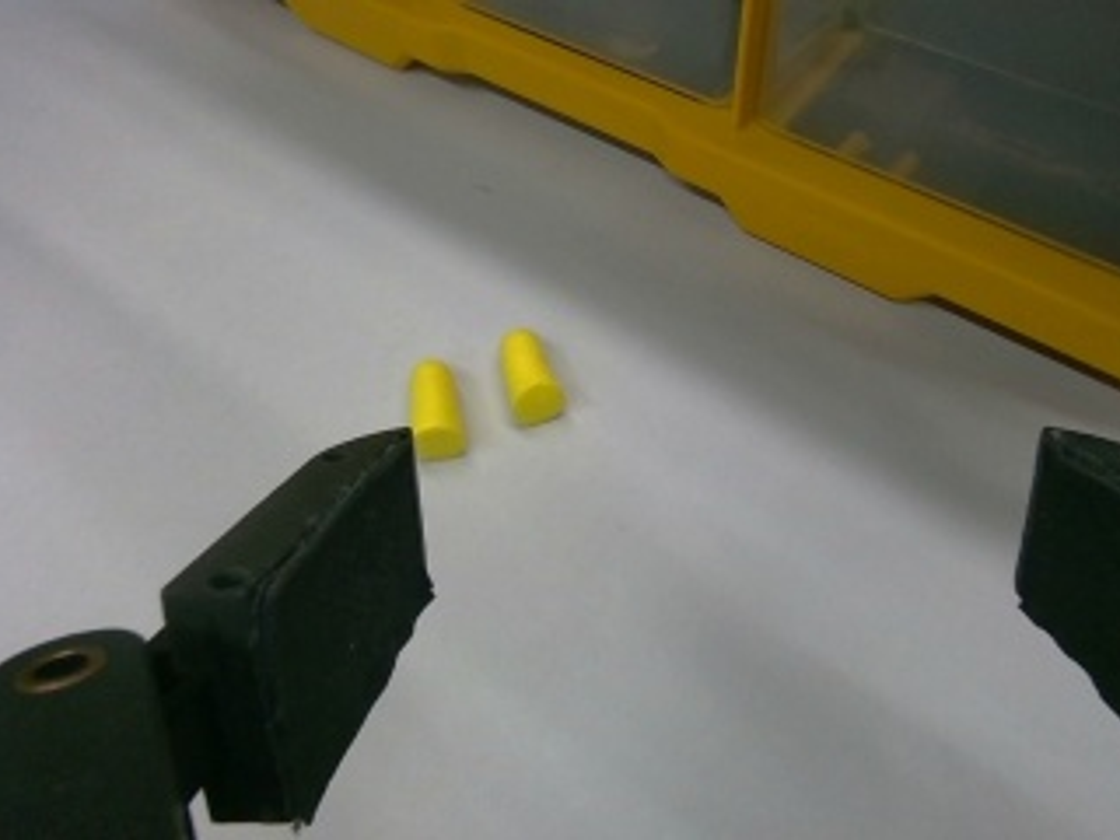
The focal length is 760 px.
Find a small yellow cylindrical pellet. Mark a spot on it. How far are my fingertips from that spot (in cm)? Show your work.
Where the fingertips would meet: at (712, 478), depth ≈ 11.2 cm
Small yellow cylindrical pellet: at (533, 390), depth ≈ 17.0 cm
Forward = object depth − fingertip depth = 17.0 − 11.2 = 5.8 cm
Right of the fingertips ≈ -3.5 cm
Down from the fingertips ≈ -1.5 cm
Total distance = √(forward² + right² + down²) = √(5.8² + (-3.5)² + (-1.5)²) = 6.9 cm
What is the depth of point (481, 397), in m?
0.180
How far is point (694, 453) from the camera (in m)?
0.171
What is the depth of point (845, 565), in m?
0.156
